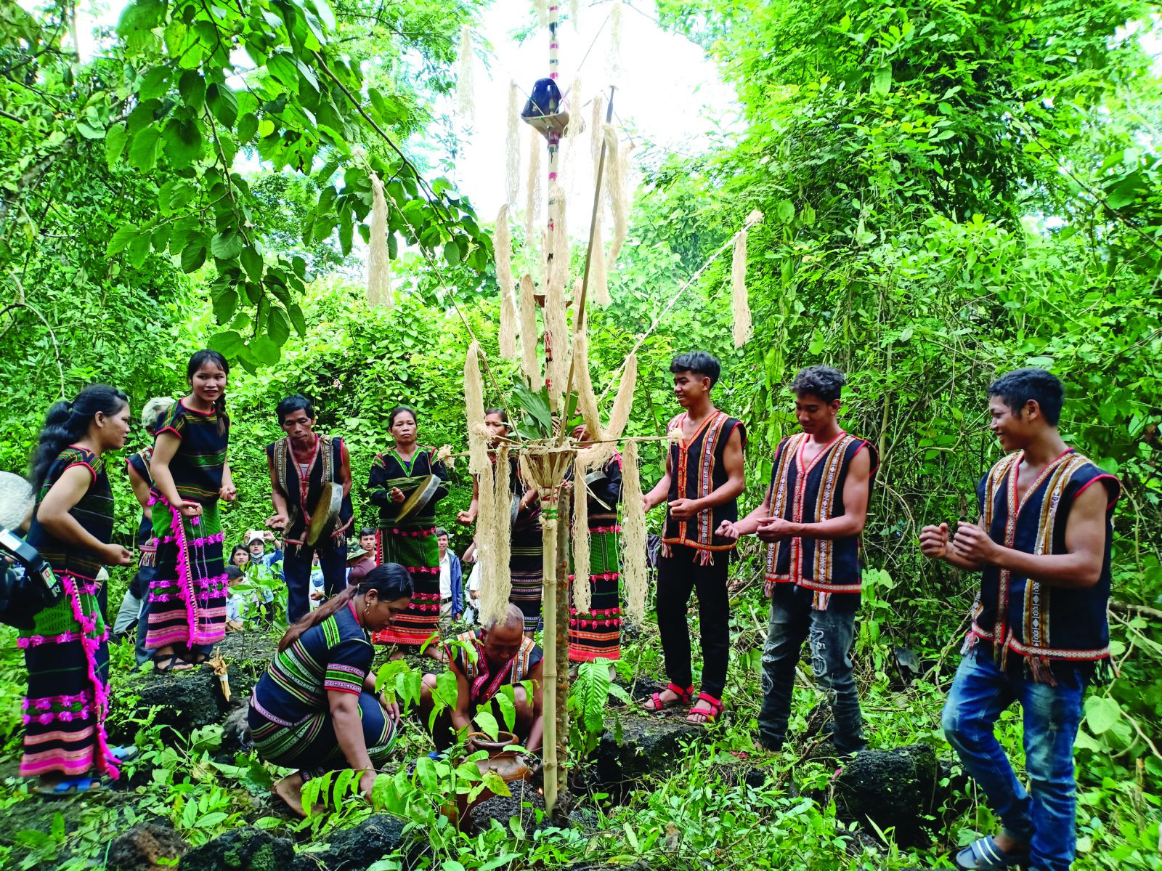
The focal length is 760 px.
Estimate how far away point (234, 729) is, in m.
3.875
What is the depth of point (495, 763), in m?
2.926
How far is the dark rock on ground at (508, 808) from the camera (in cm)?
286.9
